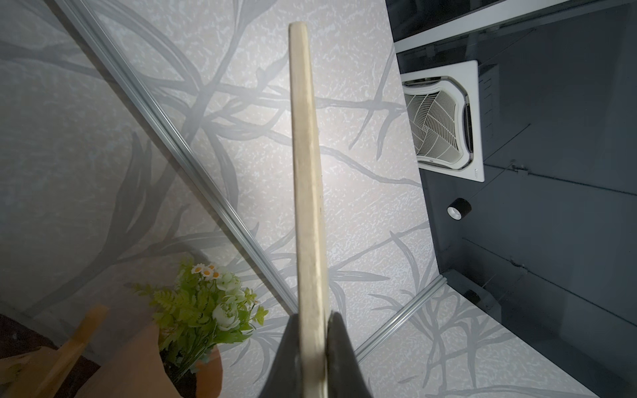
Given pixel (217,202) and pixel (238,275), return the one farther from the camera.
Answer: pixel (238,275)
which one closer to camera, pixel (174,366) or pixel (400,284)?
Answer: pixel (174,366)
Please compute the straight-line distance between pixel (416,333) and pixel (174,366). Report lengths in cm.
Answer: about 83.3 cm
Tell me the distance from the viewpoint to pixel (416,333). Report lengths in cm.
Answer: about 89.0 cm
i need the depth for pixel (221,337)
Report lengths in cm.
Answer: about 39.8 cm
Camera distance of pixel (423,257) in cm?
Answer: about 90.7 cm
